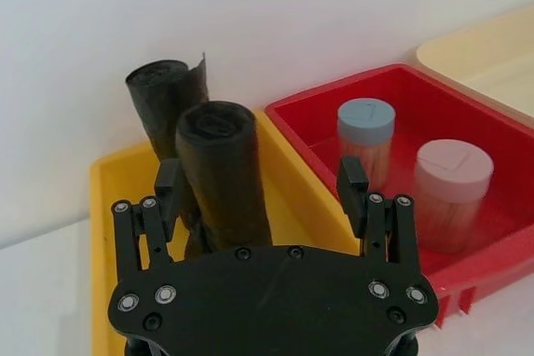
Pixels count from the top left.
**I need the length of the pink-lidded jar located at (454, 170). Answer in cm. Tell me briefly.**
close to 8.9 centimeters

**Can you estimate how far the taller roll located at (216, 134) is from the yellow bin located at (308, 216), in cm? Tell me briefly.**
Roughly 14.9 centimeters in a straight line.

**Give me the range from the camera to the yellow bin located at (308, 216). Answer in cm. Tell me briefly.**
About 31.3 centimeters from the camera.

